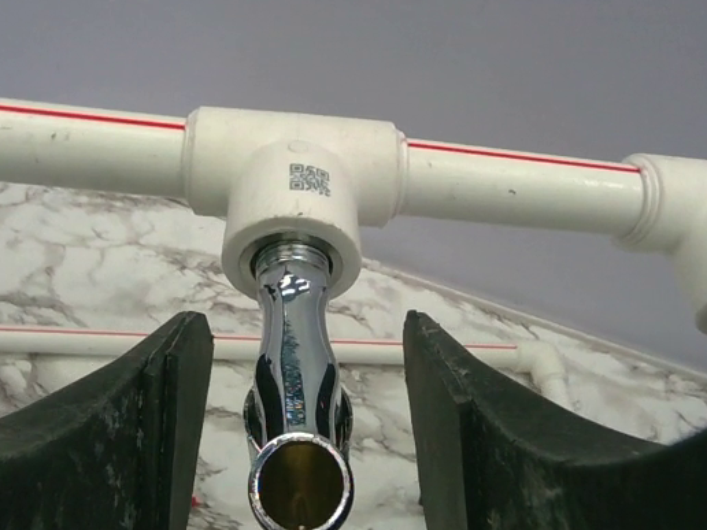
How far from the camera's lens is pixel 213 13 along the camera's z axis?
1.818 ft

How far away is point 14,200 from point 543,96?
586 mm

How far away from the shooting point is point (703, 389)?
0.657 m

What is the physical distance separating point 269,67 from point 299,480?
525 mm

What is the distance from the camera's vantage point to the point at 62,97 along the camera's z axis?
68.7cm

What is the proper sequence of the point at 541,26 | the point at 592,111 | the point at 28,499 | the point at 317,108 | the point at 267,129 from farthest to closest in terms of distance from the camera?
the point at 317,108 > the point at 592,111 > the point at 541,26 > the point at 267,129 > the point at 28,499

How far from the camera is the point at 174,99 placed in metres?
0.639

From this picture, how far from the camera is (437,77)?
532mm

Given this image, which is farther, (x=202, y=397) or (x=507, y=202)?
(x=507, y=202)

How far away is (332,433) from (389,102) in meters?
0.483

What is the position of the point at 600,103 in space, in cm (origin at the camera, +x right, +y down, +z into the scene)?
(20.9, -13.8, 50.8)

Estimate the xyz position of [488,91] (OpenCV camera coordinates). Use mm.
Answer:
(119, -155, 529)

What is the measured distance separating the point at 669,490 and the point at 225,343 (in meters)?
0.566

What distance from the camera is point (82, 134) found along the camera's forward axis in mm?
163

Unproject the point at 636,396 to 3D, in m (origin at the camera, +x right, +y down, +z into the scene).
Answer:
(0.294, 0.136, 0.633)

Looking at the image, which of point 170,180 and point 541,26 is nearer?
point 170,180

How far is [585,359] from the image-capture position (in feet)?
2.155

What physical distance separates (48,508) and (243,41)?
1.851ft

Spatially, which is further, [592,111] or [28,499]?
[592,111]

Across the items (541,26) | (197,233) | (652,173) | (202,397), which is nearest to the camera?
(202,397)

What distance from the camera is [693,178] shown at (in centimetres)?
19.3

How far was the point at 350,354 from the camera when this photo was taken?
59.8cm

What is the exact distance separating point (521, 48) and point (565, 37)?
0.035m
